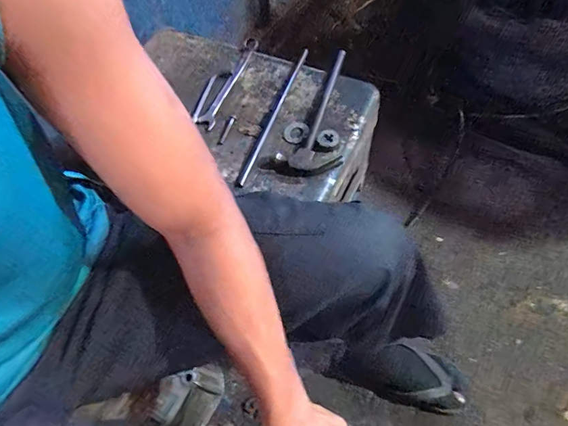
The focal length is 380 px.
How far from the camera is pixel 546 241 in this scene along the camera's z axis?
2.884 feet

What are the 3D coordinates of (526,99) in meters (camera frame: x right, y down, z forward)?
(0.645, -0.303, 0.964)

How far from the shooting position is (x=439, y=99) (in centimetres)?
116.6

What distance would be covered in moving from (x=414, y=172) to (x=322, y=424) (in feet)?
2.593

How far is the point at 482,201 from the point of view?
95.2cm

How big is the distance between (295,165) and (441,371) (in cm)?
50.8

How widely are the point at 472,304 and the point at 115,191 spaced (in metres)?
0.825

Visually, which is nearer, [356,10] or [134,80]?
[134,80]

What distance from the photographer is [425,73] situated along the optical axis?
1346mm

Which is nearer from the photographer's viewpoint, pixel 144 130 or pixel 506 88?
pixel 144 130

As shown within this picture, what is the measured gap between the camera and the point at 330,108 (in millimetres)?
658

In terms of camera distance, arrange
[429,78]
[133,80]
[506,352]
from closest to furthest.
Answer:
1. [133,80]
2. [506,352]
3. [429,78]

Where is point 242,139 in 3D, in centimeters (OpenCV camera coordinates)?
(-7.1, -12.7, 65.4)

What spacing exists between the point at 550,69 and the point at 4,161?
3.627ft

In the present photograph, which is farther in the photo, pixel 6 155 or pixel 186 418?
pixel 186 418

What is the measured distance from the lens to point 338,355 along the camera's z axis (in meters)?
0.801

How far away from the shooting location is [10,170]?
21.9 cm

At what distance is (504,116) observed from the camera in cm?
101.8

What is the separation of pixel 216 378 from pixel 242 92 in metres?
0.568

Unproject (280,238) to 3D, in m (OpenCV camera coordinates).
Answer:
(-0.003, 0.027, 0.405)

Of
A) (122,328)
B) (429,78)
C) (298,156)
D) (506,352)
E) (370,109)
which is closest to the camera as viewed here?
(122,328)

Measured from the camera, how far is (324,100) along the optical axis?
2.179 feet
